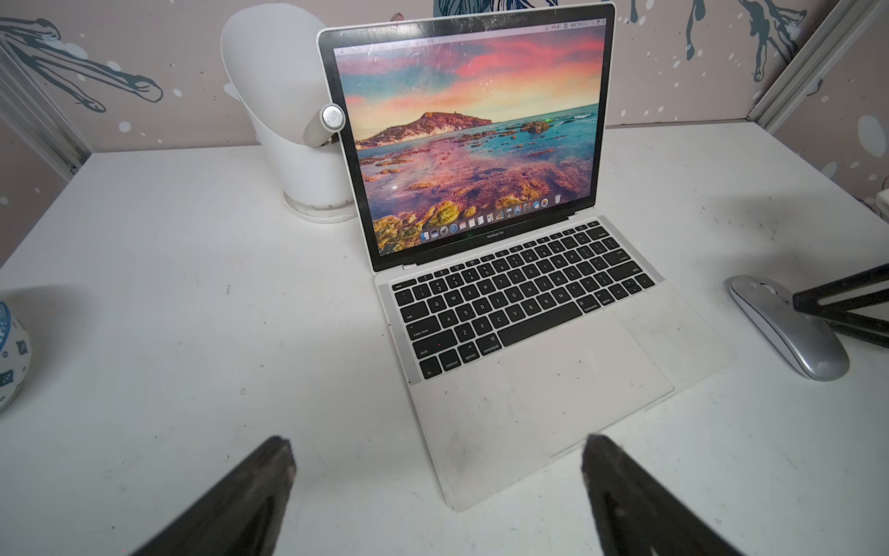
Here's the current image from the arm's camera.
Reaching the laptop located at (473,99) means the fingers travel 3.3 cm right, 9.1 cm up and 26.9 cm forward.
